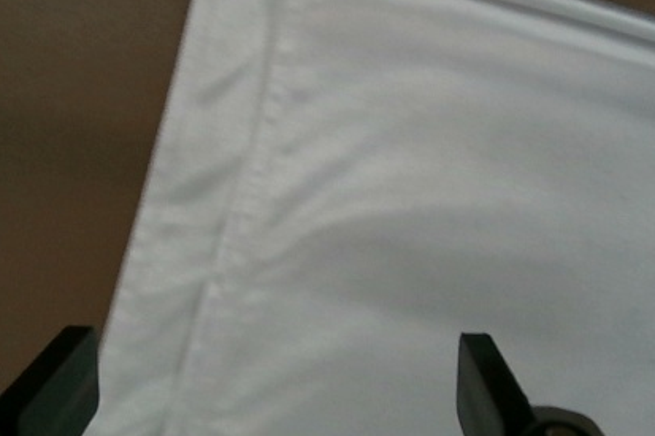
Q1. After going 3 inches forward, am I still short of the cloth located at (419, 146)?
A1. yes

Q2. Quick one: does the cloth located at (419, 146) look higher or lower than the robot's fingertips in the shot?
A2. higher

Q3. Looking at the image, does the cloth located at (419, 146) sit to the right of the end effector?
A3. yes

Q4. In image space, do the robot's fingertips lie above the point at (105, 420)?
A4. yes

